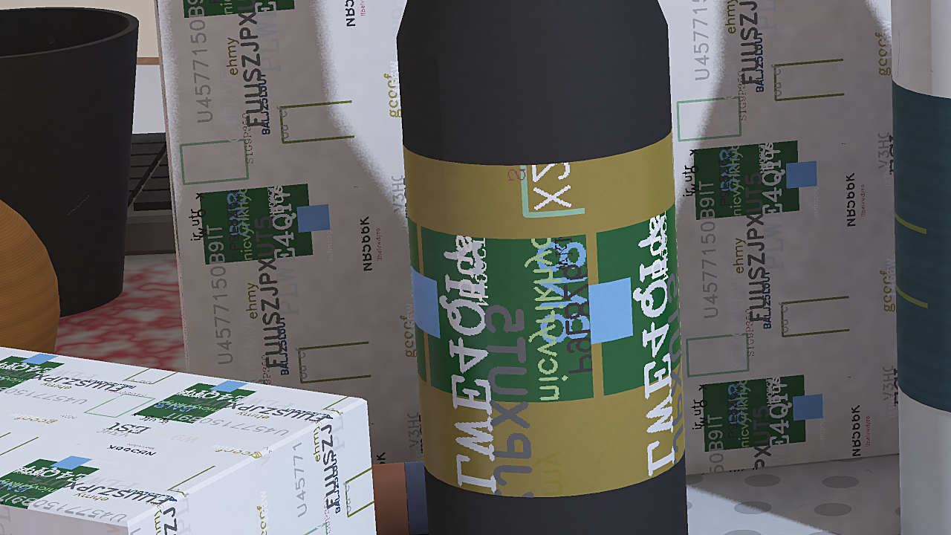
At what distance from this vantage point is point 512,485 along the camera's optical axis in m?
0.636

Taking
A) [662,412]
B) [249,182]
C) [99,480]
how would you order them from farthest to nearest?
[249,182]
[662,412]
[99,480]

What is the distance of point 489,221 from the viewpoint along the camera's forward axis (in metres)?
0.620

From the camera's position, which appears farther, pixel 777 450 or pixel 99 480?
pixel 777 450

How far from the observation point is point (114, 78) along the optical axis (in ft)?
3.047

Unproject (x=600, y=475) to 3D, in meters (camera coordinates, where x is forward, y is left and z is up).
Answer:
(0.635, -0.027, -0.046)

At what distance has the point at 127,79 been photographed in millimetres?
937

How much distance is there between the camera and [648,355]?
2.086 ft

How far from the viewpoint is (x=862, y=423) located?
0.762 m

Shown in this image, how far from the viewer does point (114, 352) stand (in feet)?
2.951

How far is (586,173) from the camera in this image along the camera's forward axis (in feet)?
2.024

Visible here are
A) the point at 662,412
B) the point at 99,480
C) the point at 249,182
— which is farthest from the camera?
the point at 249,182

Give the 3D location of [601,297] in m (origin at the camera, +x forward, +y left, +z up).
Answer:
(0.625, -0.027, -0.007)

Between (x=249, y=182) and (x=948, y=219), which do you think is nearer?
(x=948, y=219)

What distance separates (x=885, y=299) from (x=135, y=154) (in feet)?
1.351

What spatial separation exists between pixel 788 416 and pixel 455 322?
6.13 inches

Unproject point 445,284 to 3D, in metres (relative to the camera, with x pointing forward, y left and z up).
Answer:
(0.632, 0.007, -0.004)

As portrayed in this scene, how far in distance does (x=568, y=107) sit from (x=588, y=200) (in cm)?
2.1

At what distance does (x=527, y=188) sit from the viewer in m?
0.616

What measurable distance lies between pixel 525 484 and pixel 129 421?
0.088m

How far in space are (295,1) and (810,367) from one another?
166 mm
